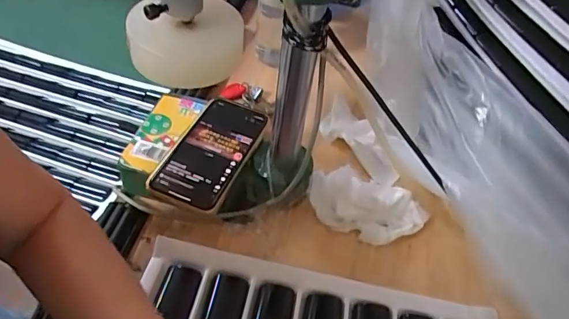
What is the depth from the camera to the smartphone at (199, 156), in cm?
48.2
